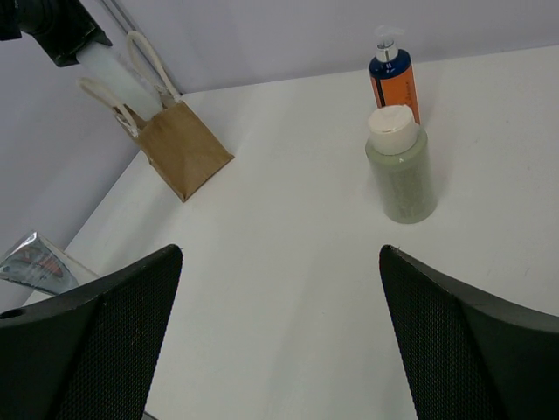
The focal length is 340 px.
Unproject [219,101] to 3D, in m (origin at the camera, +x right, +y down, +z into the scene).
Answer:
(-0.164, -0.285, 0.876)

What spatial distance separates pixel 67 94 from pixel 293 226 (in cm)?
61.7

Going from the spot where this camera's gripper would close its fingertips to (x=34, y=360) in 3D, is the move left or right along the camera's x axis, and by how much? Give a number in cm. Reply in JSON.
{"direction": "left", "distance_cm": 4.7}

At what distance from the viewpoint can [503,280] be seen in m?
0.36

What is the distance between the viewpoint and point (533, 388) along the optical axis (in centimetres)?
5.9

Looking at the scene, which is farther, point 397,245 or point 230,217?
point 230,217

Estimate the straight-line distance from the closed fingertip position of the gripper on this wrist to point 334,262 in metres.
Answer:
0.32

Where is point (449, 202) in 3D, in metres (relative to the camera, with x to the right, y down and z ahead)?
(0.218, -0.013, 0.446)

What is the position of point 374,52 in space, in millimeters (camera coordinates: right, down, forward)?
(185, -328, 694)

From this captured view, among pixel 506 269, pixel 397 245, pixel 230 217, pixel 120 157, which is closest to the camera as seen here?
pixel 506 269

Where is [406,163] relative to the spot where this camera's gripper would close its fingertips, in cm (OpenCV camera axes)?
(13.4, -7.0, 21.7)

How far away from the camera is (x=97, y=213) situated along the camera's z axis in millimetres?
794

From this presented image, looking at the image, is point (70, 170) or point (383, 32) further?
point (70, 170)

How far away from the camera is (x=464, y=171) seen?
1.523ft

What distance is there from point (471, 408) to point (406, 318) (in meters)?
0.04

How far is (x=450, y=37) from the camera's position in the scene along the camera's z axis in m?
0.62

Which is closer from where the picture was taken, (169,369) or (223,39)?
(169,369)

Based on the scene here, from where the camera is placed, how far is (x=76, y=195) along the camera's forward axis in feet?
2.60

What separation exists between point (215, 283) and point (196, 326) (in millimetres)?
67

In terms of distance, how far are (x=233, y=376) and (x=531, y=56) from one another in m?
0.66

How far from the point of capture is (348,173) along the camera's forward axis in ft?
1.79

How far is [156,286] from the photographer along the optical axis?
0.12 meters

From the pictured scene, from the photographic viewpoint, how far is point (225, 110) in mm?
834

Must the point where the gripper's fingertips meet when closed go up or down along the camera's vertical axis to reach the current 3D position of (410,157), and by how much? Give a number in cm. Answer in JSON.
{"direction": "up", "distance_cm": 7.5}

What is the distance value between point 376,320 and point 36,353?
375 millimetres

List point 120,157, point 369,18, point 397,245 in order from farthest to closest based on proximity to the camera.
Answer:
point 120,157 > point 369,18 > point 397,245

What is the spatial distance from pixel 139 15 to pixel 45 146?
15.30 inches
